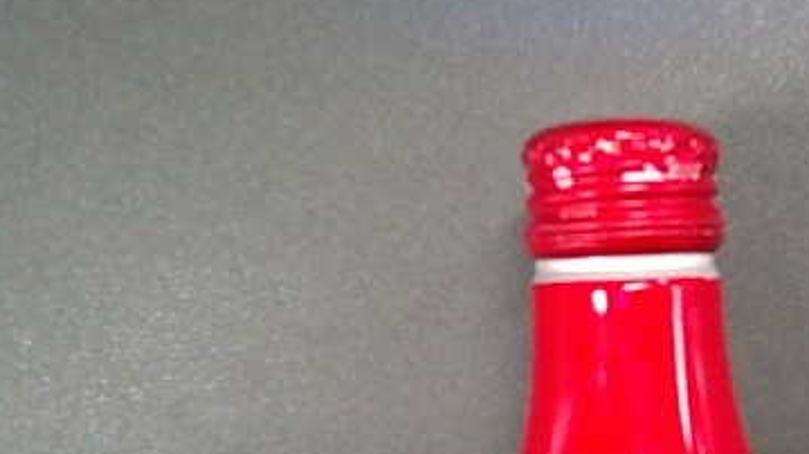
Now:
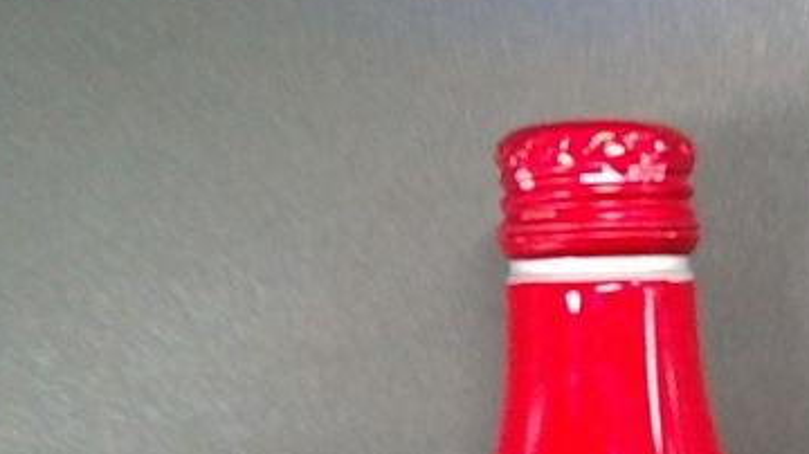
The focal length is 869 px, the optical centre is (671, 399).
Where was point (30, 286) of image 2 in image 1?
[9, 263]
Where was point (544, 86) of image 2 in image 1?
[538, 58]
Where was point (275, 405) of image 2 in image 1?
[262, 386]
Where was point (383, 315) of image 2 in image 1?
[372, 294]
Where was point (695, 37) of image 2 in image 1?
[692, 7]
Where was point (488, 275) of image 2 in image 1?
[482, 255]
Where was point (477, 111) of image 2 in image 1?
[468, 83]
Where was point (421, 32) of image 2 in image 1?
[410, 2]
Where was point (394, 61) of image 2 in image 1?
[383, 32]
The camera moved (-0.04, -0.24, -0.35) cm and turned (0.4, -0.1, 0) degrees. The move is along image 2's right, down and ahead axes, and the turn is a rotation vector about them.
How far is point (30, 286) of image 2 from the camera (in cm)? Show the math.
In image 1: (9, 263)
Lens distortion: too large to triangulate
Depth ≈ 15.1 cm
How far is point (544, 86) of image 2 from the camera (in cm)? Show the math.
In image 1: (538, 58)
Lens distortion: small
With the camera's turn undone = (538, 58) rotated by (-0.4, 0.1, 0) degrees = (540, 65)
Shift in y = 65 - 86 = -21 px
Pixels from centre = 65 - 399 = -334 px
Depth = (focal length · move down - pixels from centre · move ahead) / shift = (869 · (-0.24) - (-334) · (-0.35)) / (-21) = (-208.56 - 116.9) / (-21) = -325.46 / (-21) = 15.5 cm
